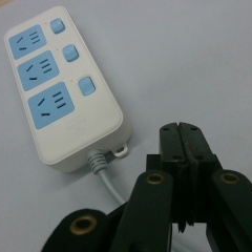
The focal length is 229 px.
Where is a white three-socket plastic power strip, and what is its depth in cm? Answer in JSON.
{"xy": [63, 89], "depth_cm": 19.1}
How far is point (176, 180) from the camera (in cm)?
8.1
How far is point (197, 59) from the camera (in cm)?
22.1
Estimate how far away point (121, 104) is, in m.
0.212
